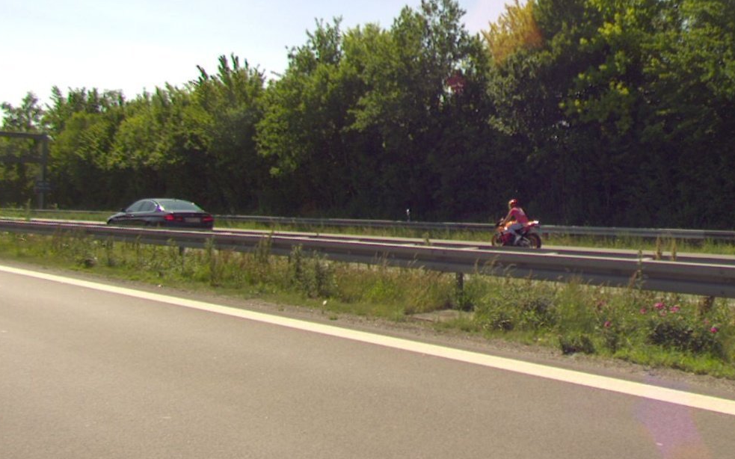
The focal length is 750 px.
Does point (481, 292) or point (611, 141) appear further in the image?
point (611, 141)

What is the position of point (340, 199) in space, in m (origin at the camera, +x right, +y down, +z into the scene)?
(-1.58, -1.83, 48.38)

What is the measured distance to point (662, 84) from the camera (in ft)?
96.0

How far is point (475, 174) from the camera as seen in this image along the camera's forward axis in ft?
127

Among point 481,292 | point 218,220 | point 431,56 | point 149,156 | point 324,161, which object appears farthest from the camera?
point 149,156

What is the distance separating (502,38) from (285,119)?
16.0 m

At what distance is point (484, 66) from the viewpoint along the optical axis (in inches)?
1552

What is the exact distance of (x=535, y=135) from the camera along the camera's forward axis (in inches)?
1343

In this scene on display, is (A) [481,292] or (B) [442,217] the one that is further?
(B) [442,217]

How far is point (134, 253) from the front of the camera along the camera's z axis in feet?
57.1

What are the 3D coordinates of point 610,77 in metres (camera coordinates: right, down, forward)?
(10.83, -6.59, 31.85)

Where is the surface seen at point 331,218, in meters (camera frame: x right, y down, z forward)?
(-2.13, -0.70, 48.40)

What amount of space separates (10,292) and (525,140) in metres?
30.3

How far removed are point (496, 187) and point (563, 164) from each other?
14.7ft

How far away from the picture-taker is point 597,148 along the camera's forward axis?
32.2 meters

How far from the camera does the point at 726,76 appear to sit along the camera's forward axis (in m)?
25.3

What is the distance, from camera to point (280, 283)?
1202 centimetres

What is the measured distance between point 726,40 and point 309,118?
28.8 m

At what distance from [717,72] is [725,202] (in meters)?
5.20

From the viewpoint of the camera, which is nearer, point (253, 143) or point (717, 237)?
point (717, 237)

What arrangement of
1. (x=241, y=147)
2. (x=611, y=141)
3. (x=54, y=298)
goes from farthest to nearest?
(x=241, y=147), (x=611, y=141), (x=54, y=298)

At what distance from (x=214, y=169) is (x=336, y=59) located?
15549 millimetres

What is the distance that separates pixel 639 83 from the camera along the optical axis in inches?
1271
